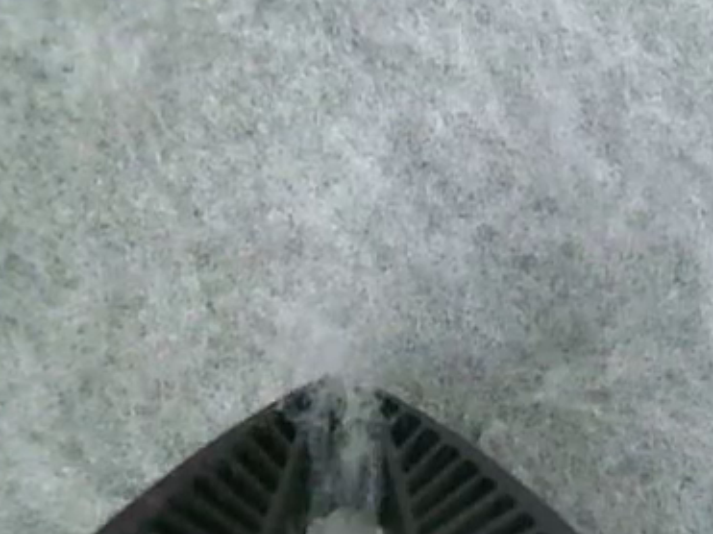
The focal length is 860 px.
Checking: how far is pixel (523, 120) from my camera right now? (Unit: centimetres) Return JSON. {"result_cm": 19.3}
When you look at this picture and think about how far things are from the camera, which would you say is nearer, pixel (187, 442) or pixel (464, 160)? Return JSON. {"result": "pixel (187, 442)"}
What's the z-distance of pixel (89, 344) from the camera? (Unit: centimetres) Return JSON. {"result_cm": 15.4}
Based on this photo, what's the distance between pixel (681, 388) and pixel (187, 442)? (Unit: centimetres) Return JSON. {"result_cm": 10.5}
